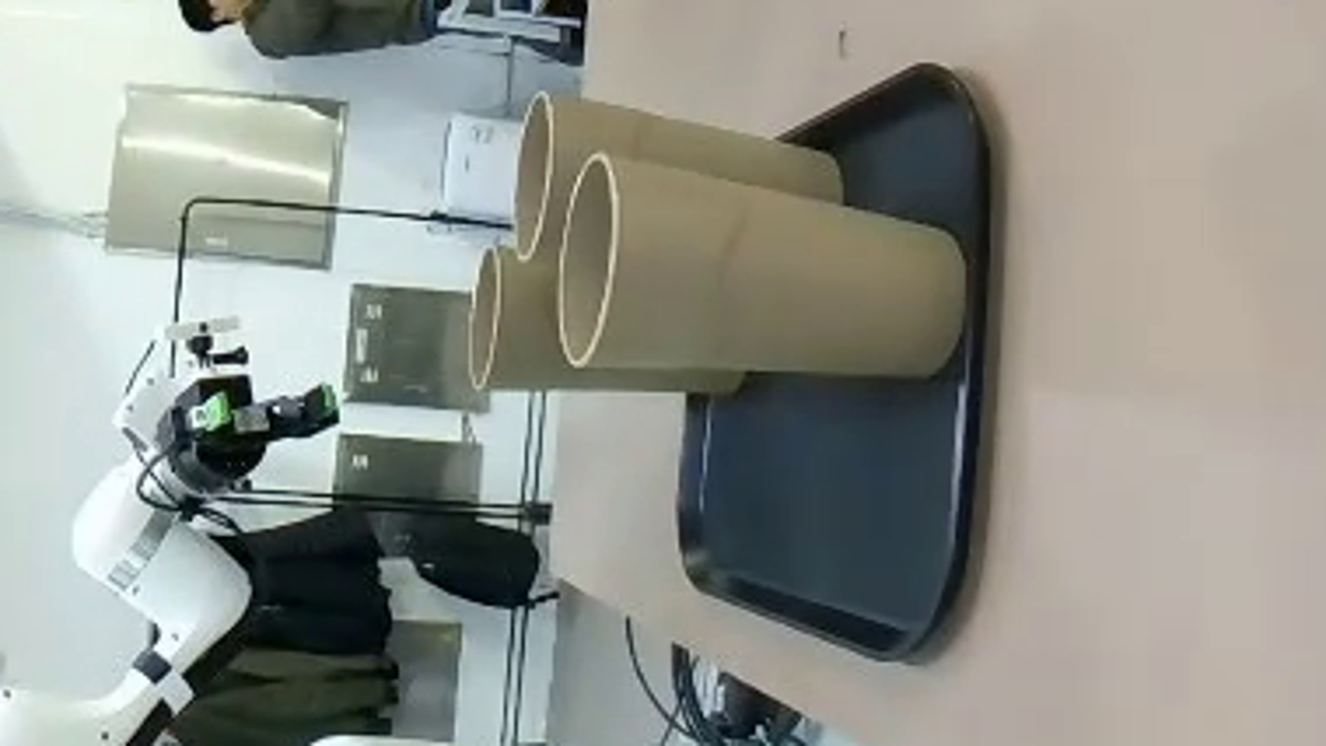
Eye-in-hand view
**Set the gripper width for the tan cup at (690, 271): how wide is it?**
It measures about 7.1 centimeters.

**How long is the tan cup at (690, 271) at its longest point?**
17.1 centimeters, roughly.

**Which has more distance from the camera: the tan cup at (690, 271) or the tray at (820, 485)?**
The tray is deeper.

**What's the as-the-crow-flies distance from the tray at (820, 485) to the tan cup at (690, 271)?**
Just about 20.9 centimeters.

